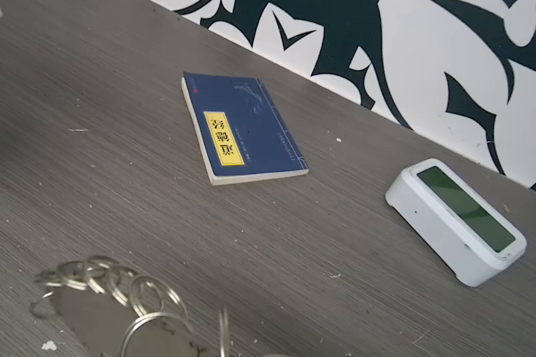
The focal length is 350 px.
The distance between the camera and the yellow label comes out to 43 cm.
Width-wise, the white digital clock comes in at 8 cm.
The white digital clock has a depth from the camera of 36 cm.
